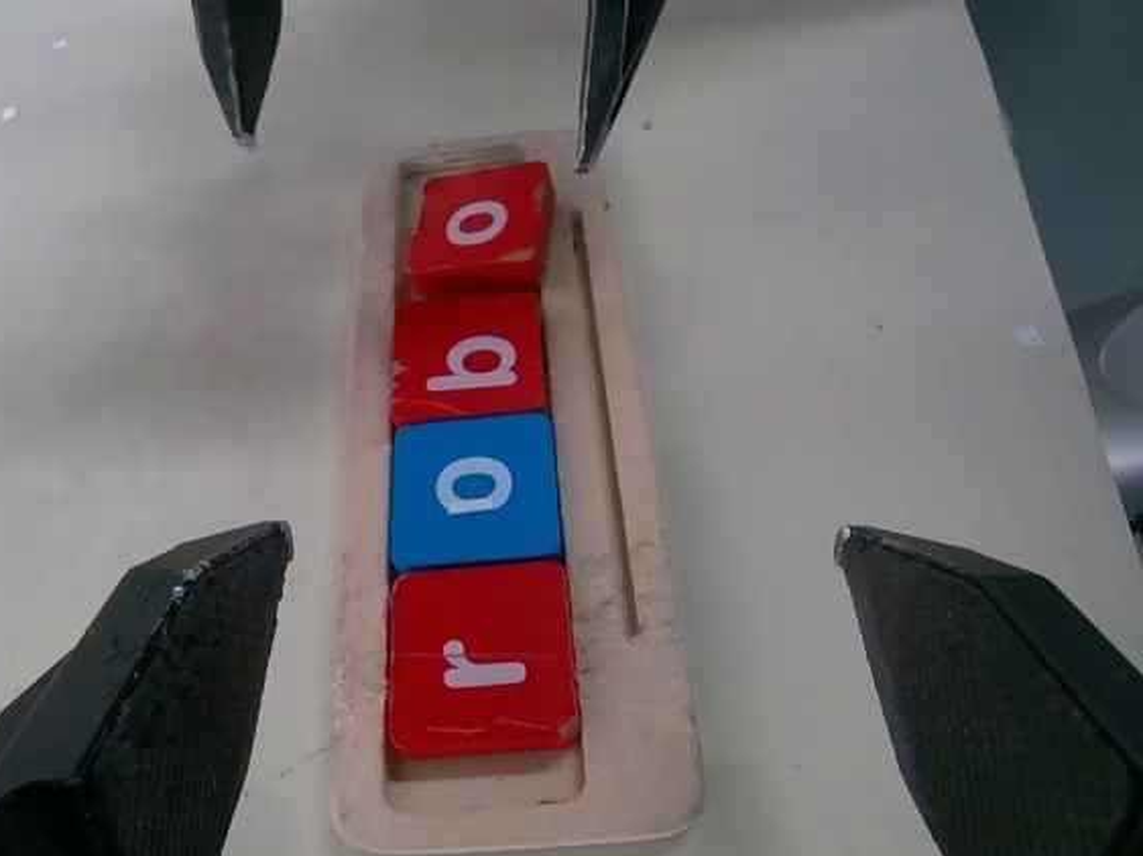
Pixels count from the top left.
The wooden tray sits 12.9 centimeters from the camera.
The true width of the wooden tray is 6.1 centimeters.
